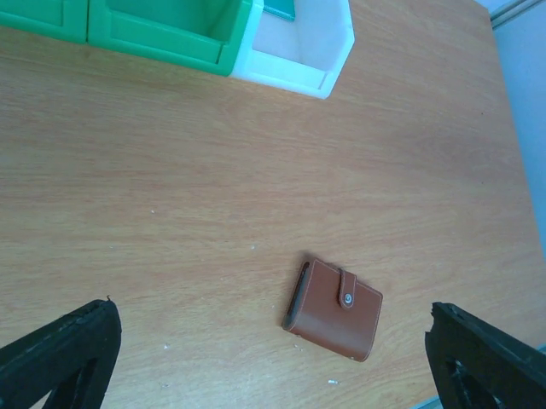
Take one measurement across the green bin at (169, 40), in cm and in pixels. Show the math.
Actual size ≈ 12.4 cm
Edge pixels: (88, 37), (241, 37)
Size in pixels = 241 - 88 = 153 px
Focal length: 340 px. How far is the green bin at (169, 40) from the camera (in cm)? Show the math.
Distance = focal length · actual size / size in pixels = 340 · 12.4 / 153 = 27.6 cm
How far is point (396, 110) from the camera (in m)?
0.490
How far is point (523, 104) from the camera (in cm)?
71.0
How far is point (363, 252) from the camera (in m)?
0.399
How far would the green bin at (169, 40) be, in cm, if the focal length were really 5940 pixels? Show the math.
Distance = focal length · actual size / size in pixels = 5940 · 12.4 / 153 = 481.4 cm
